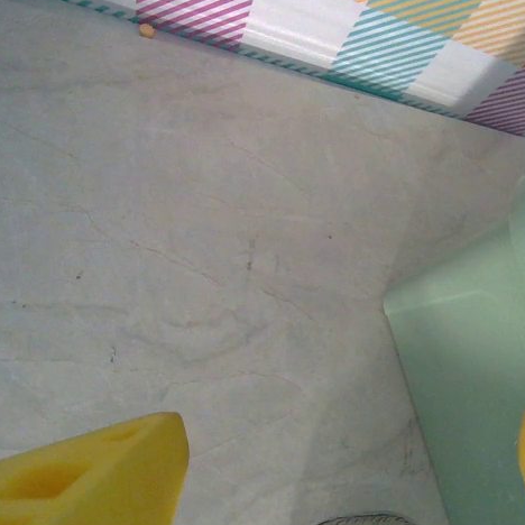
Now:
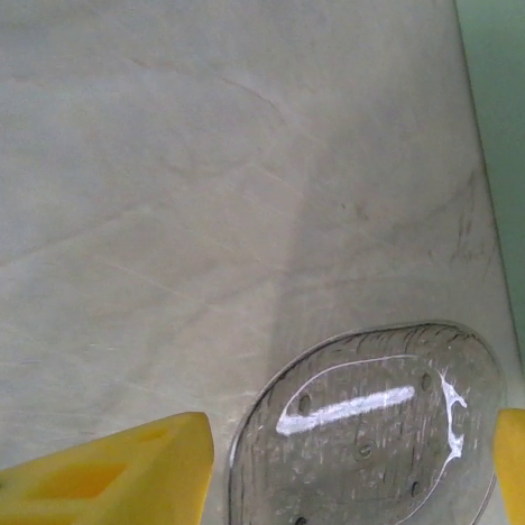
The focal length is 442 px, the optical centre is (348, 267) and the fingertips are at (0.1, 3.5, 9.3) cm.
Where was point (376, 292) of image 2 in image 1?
[353, 493]
